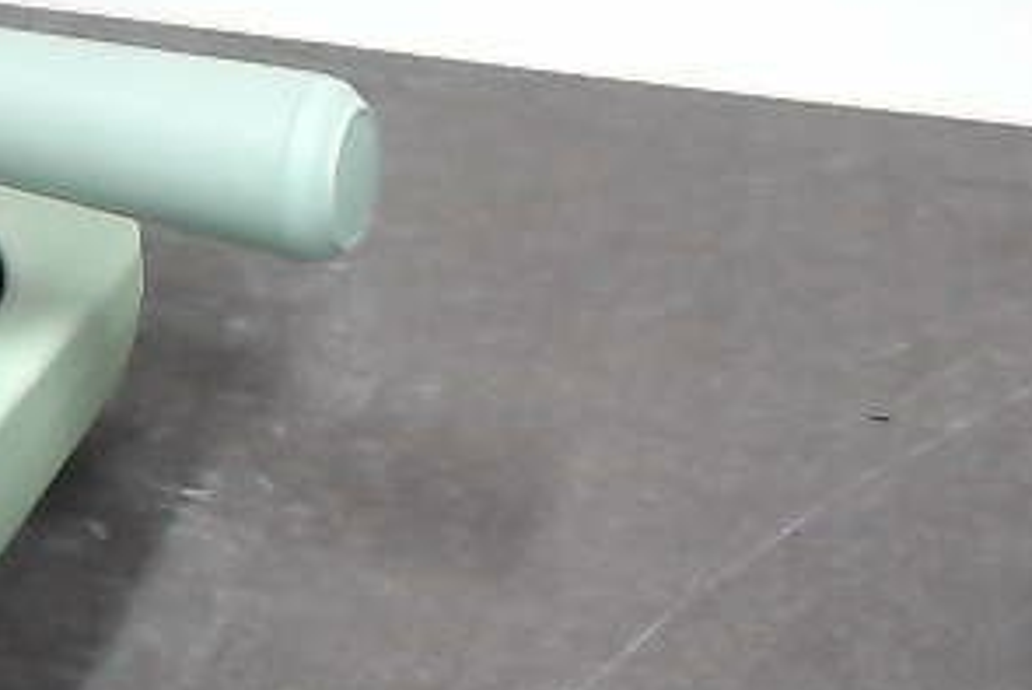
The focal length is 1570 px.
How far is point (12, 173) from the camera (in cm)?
28.2
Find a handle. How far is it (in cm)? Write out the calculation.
Pixel: (131, 127)
Edge pixels: (110, 212), (151, 49)
Size in pixels = √((151 − 110)² + (212 − 49)²) = 168 px
Actual size ≈ 2.9 cm
Depth = focal length × actual size / size in pixels = 1570 × 2.9 / 168 = 27.1 cm
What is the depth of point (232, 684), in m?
0.33
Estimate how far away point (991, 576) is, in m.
0.39
